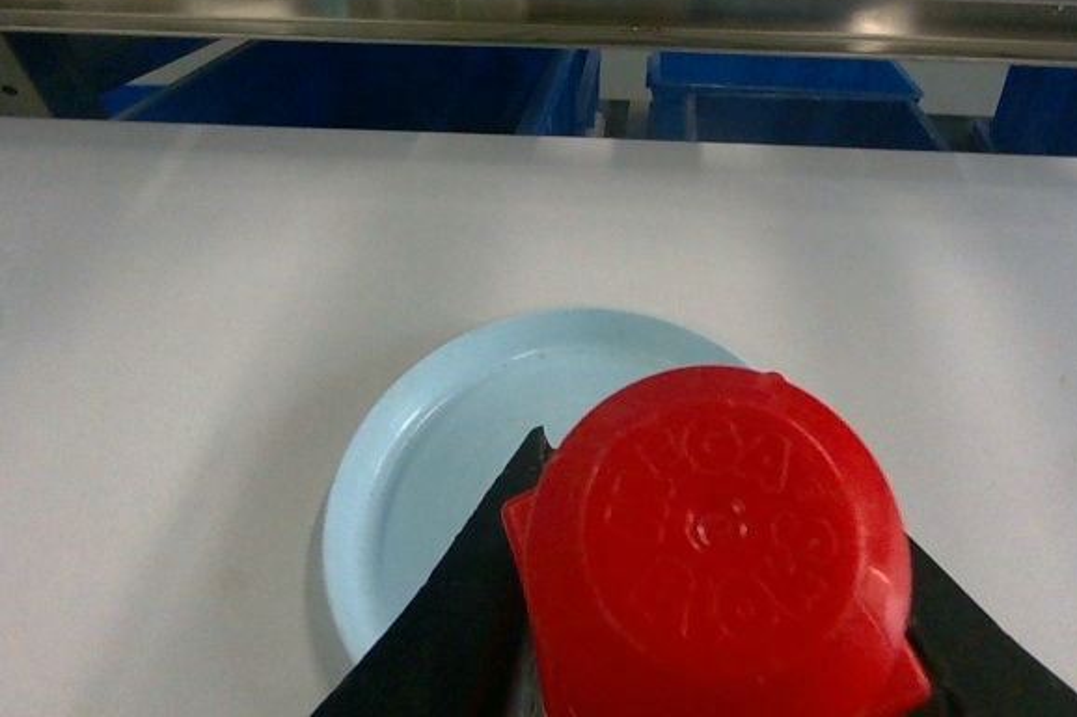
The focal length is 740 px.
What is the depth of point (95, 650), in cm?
24.9
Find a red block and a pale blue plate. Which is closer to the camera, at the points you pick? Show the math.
Red block: pixel (720, 550), depth ≈ 6.1 cm
Pale blue plate: pixel (446, 457), depth ≈ 29.8 cm
Compare the depths: 6.1 < 29.8
Answer: red block
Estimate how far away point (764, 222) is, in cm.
42.4
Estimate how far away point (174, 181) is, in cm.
44.0
